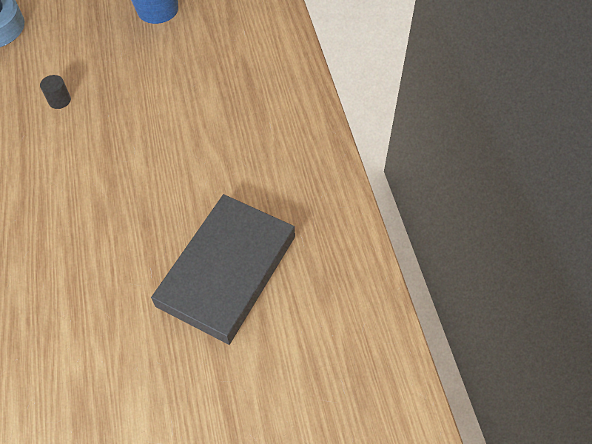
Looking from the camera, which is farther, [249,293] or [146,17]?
[146,17]

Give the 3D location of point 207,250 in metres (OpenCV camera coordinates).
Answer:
(-0.093, 0.030, 0.681)

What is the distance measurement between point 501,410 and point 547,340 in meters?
0.33

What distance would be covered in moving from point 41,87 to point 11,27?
0.438 ft

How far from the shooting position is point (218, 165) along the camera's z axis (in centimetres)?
76.9

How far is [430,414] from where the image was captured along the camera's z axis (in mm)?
617

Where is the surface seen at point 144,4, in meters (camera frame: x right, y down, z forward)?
(-0.200, -0.289, 0.860)

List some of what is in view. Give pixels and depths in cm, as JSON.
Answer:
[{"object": "cap", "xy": [55, 92], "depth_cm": 79.2}]

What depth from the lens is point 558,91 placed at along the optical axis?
88.4 centimetres

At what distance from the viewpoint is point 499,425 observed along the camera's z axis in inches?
53.60

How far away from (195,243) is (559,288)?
1.964ft

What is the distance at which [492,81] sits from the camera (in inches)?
42.20

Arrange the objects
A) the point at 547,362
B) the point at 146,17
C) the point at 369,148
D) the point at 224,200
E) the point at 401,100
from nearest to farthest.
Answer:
the point at 224,200 < the point at 146,17 < the point at 547,362 < the point at 401,100 < the point at 369,148

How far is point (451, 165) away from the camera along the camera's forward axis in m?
1.33

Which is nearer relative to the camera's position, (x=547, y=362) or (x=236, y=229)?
(x=236, y=229)

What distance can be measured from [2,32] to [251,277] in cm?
49.7

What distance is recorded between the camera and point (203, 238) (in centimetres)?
68.9

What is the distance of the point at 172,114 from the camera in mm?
810
